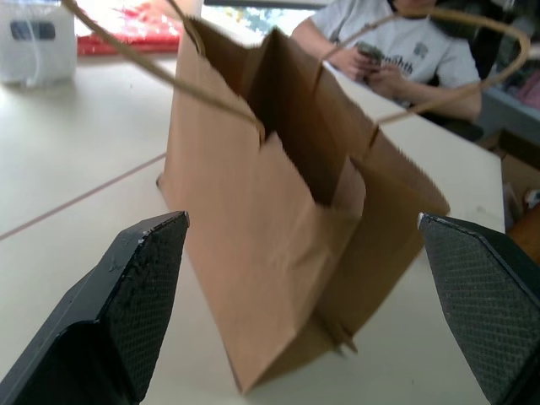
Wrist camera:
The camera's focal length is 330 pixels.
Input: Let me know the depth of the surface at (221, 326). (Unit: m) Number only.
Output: 0.235
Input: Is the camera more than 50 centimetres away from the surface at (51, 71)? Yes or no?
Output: No.
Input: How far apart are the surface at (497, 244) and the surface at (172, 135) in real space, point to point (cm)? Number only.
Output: 25.2
